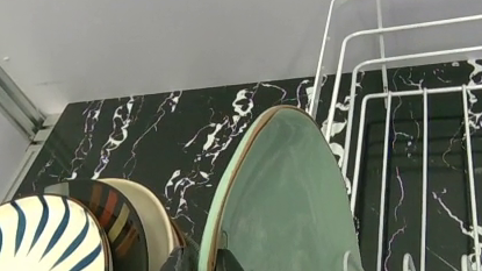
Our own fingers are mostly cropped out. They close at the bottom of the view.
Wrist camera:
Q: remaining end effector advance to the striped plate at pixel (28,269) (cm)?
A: 9.1 cm
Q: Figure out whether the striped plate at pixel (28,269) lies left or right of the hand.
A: left
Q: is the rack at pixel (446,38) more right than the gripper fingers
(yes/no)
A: yes
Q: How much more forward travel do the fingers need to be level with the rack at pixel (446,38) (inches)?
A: 11.7 in
